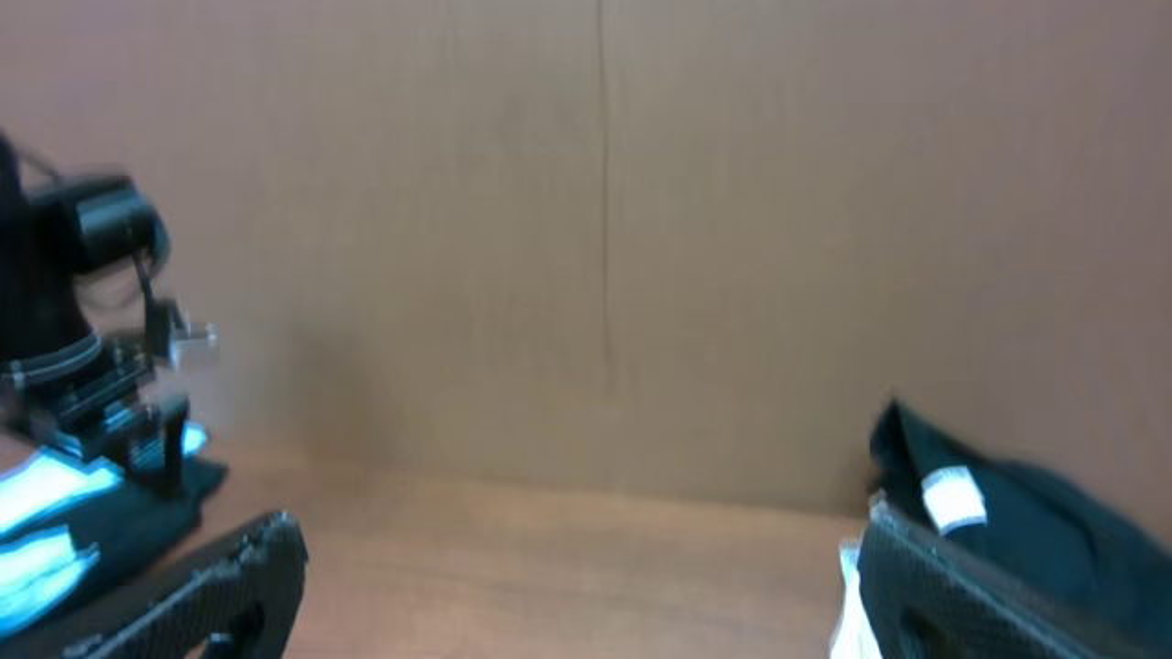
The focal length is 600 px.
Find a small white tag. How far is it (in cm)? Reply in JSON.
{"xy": [954, 500], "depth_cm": 38.4}
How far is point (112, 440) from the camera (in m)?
0.40
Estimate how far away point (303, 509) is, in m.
0.69
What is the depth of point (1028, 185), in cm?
47.4
